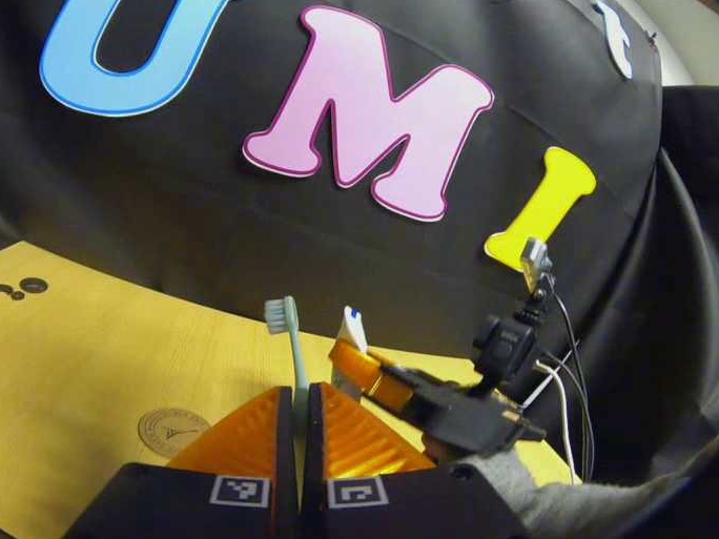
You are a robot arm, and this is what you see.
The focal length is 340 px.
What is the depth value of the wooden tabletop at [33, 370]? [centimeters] 25.2
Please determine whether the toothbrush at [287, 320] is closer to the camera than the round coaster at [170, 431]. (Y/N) Y
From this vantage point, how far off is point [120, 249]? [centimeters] 49.9
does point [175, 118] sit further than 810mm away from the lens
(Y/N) N
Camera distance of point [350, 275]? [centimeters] 60.8
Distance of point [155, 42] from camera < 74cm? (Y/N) Y
